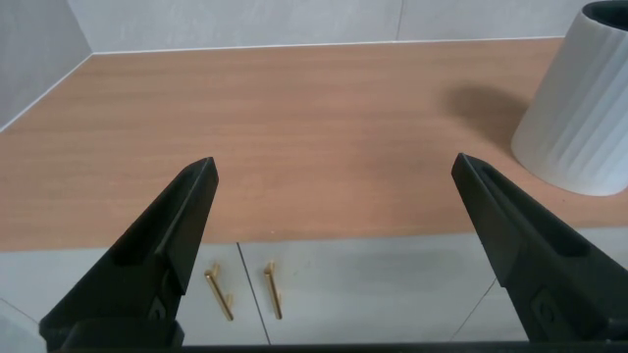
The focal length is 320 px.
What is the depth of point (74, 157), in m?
0.471
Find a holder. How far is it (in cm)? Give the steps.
Location: (579, 108)
Endpoints: (569, 27), (569, 190)
Apparent span = 190 - 27 = 163 px
Real span ≈ 19.6 cm
Distance from the camera = focal length × real span / apparent span = 320 × 19.6 / 163 = 38.5 cm
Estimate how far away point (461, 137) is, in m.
0.497
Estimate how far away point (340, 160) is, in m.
0.457
